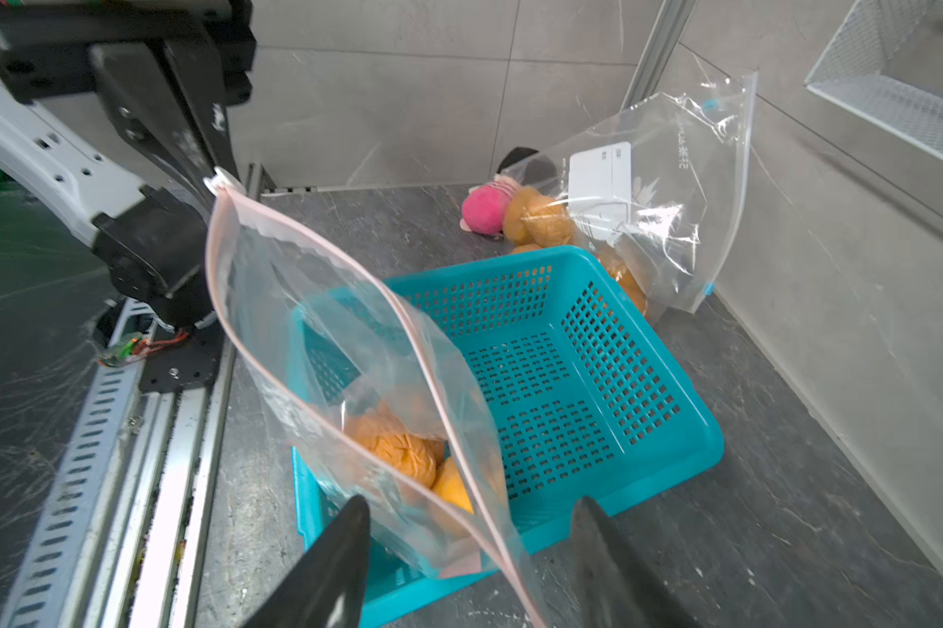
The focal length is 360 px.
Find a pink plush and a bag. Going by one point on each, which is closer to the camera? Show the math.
Pink plush: at (486, 203), depth ≈ 56.1 cm
Bag: at (637, 190), depth ≈ 43.1 cm
Depths: 43.1 < 56.1
Answer: bag
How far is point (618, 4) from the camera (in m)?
0.61
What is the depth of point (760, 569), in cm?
35.7
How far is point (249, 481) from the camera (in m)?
0.35
